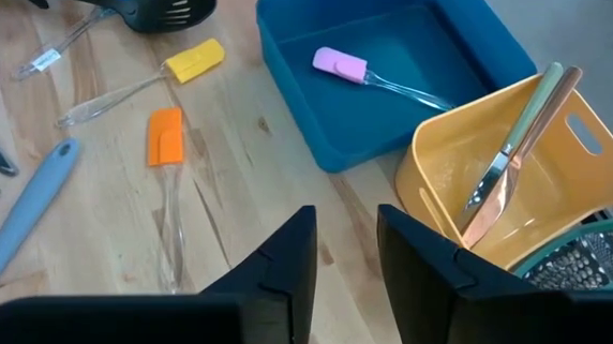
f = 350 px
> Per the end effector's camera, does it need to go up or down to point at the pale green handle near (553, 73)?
up
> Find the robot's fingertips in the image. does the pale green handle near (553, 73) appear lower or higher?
higher
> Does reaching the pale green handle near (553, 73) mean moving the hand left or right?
right
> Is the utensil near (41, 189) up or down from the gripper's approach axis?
down
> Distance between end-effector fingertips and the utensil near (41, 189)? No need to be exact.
about 12 inches
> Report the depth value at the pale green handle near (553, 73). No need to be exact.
about 13 inches
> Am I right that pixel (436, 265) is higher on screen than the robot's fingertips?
no
